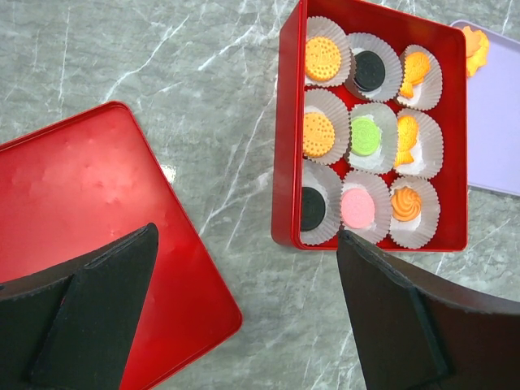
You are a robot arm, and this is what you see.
[request] can u tell if the green cookie at pixel [366, 130] is left or right of gripper
[reply] Right.
[request] By how much, and which way, is the red lid at pixel [84, 182] off to the side of the gripper? I need it in inches. Round it.
[reply] 6 inches left.
[request] Tell me the gap between the fingertips and the orange swirl cookie at pixel [407, 202]. I need it in inches. Round it.
[reply] 11 inches.
[request] The green cookie at pixel [366, 130] — depth? I need it in inches. Round it.
[reply] 14 inches.
[request] Moving forward 6 inches along where it's aimed, does the hand stay short of the red lid at pixel [84, 182]?
[reply] No.
